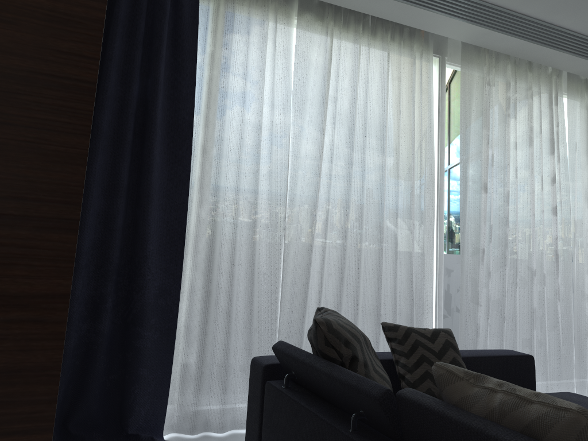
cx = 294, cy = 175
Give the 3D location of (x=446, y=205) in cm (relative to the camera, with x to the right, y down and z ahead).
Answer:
(113, 23, 375)

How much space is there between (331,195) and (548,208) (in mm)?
1834

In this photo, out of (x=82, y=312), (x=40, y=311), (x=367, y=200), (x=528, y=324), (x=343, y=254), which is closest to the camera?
(x=40, y=311)

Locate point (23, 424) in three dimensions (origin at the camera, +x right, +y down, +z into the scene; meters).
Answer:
(-0.48, 0.44, 0.91)

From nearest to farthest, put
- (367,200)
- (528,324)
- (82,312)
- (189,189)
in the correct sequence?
(82,312), (189,189), (367,200), (528,324)

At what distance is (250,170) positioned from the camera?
2960 mm

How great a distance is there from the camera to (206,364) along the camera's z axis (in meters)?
2.72

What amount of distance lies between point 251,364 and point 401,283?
1.37m

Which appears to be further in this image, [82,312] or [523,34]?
[523,34]

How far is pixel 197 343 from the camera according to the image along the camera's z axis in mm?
2720

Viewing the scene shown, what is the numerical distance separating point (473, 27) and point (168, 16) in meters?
2.00

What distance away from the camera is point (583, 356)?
151 inches

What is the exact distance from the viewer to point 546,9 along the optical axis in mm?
3120

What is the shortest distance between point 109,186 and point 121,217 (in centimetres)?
16

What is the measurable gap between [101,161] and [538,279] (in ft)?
10.3

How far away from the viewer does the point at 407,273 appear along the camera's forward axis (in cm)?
331

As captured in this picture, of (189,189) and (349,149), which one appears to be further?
(349,149)

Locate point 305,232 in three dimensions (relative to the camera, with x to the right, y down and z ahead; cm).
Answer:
(7, 35, 305)

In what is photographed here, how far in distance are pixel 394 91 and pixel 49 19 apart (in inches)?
108

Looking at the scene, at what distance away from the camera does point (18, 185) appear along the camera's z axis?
3.11ft

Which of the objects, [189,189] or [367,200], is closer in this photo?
[189,189]

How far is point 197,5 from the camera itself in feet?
9.44

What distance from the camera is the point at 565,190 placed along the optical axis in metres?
3.98
